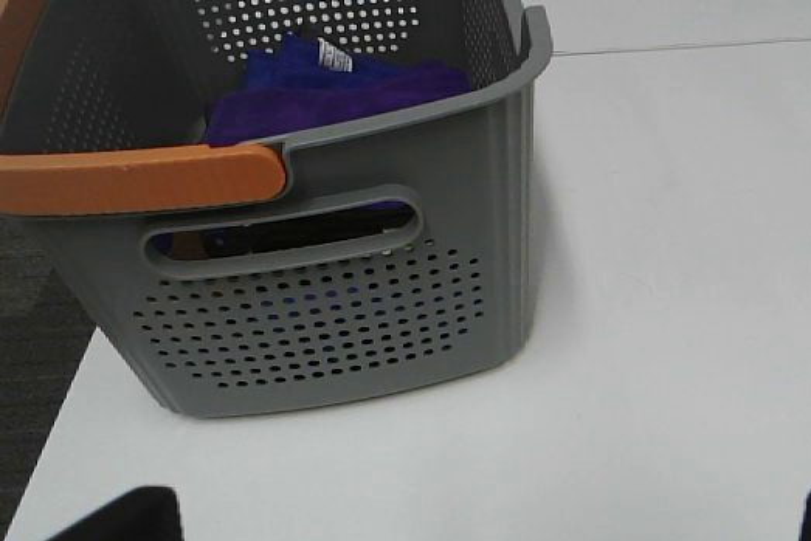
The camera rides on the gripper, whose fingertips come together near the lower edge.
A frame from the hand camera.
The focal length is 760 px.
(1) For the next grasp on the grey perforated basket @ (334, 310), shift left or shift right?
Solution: Left.
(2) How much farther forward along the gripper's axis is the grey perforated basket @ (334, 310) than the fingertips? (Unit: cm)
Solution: About 25.2 centimetres.
